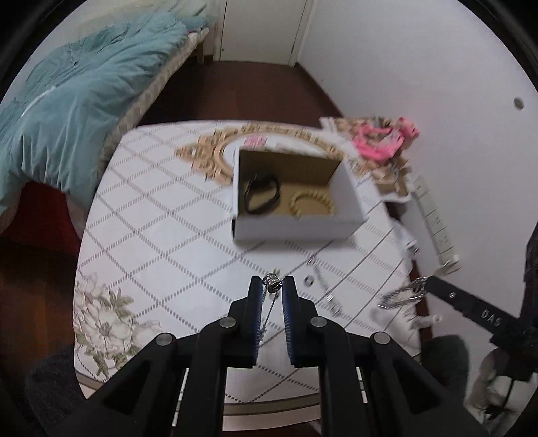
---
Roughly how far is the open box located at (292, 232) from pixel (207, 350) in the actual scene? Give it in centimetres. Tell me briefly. They're about 22.6 centimeters apart.
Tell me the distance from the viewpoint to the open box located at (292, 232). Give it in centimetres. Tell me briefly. Maybe 27.4 centimeters.
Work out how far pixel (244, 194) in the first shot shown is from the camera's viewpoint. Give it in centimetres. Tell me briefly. Roughly 32.4 centimeters.
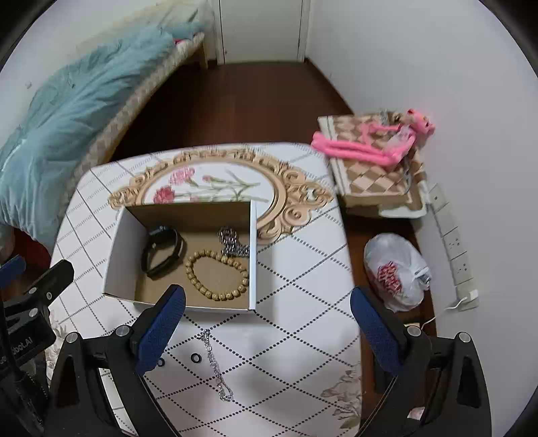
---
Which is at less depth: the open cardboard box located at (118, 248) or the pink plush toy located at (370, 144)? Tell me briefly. The open cardboard box is in front.
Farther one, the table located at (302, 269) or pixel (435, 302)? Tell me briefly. Pixel (435, 302) is the farther one.
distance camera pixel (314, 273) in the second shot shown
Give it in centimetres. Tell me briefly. Around 26.1 centimeters.
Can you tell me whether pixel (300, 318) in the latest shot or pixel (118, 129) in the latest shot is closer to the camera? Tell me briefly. Pixel (300, 318) in the latest shot is closest.
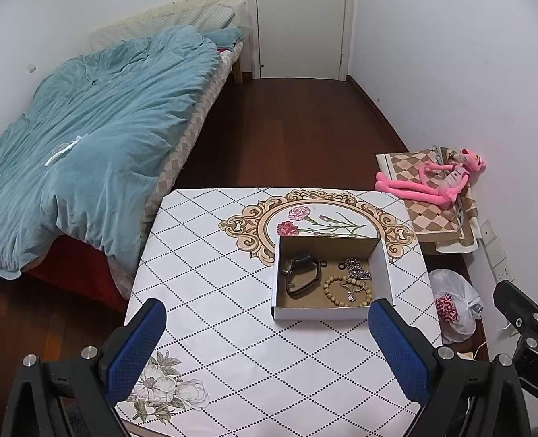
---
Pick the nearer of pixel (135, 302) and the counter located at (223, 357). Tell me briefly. It looks like the counter located at (223, 357) is nearer.
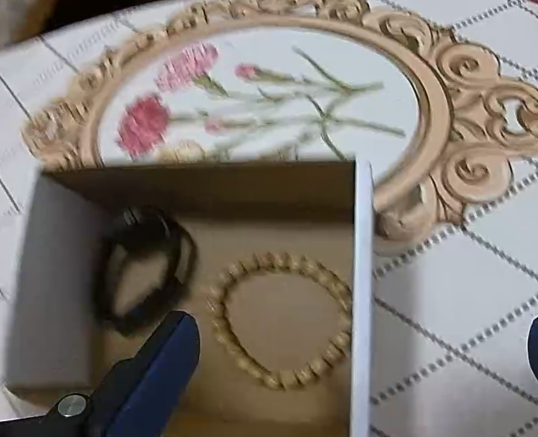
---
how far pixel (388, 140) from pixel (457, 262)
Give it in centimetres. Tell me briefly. Best guess: 8.0 centimeters.
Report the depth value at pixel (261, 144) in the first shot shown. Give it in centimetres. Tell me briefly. 39.3 centimeters or so.
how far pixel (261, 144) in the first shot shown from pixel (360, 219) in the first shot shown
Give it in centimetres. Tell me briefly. approx 24.9 centimeters
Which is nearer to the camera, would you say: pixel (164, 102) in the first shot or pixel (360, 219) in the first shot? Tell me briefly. Looks like pixel (360, 219) in the first shot.
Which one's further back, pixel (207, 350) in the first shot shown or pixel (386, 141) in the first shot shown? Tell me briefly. Pixel (386, 141) in the first shot shown is further away.
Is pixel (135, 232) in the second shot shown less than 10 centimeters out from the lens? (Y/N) N
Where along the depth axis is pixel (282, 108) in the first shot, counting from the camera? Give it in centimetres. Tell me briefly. It's roughly 127.2 centimeters from the lens.
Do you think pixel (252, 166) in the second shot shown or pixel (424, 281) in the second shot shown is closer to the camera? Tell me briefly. Closer: pixel (252, 166) in the second shot shown
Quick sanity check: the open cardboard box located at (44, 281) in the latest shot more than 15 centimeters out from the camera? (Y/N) Y
